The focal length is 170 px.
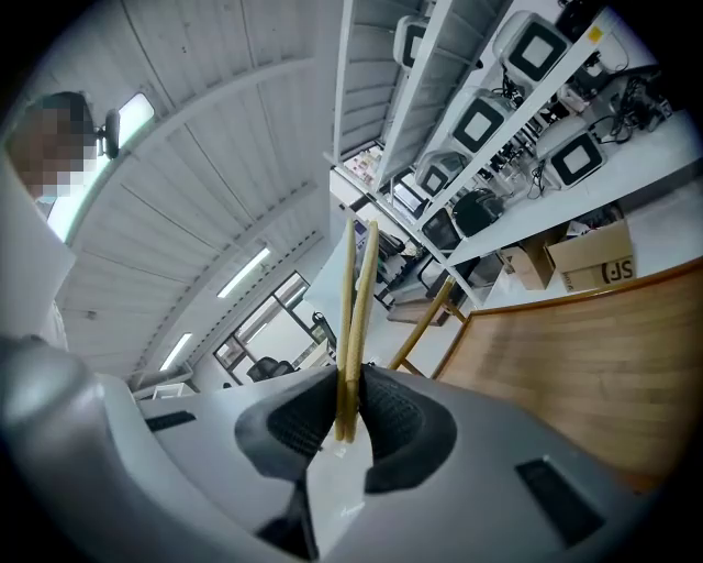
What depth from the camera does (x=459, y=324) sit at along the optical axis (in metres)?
1.459

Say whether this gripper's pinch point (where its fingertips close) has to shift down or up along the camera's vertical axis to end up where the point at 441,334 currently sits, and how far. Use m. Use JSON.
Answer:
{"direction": "down", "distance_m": 0.483}

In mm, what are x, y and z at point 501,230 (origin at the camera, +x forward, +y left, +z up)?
(728, -862, 310)

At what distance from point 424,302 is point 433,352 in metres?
0.929

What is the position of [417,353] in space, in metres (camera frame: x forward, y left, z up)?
(1.706, -0.759, -0.767)

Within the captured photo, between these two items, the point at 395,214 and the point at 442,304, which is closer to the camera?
the point at 442,304

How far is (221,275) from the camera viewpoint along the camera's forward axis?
2626 mm

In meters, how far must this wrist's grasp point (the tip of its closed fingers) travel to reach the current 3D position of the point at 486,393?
0.360

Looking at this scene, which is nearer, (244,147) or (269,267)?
(244,147)

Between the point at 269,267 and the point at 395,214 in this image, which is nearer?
the point at 395,214

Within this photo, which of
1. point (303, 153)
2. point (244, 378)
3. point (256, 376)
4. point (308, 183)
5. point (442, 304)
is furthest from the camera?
point (244, 378)

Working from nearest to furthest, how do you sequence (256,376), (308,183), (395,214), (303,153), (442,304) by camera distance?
(442,304)
(395,214)
(256,376)
(303,153)
(308,183)

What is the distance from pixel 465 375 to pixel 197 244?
281.0cm

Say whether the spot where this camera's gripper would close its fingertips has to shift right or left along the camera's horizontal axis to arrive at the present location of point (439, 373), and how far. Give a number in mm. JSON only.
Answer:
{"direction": "right", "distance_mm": 262}

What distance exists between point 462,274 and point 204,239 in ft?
9.796

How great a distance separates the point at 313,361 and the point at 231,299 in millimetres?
3105

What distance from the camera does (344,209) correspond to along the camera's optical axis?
4575 mm

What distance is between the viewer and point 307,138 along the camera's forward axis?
1705mm

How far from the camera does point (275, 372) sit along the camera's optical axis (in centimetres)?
137.2

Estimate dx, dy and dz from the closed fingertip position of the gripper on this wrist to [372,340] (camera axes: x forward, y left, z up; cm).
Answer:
(308.0, -46.1, -104.8)

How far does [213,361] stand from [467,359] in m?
5.640

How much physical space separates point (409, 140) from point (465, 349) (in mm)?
1240

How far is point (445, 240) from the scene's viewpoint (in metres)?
1.417

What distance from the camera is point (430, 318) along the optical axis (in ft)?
1.502

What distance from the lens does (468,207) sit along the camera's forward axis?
3.018 feet

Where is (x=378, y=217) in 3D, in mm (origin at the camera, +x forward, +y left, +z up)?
(4915, -882, 2103)

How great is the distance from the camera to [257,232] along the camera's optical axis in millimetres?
2340
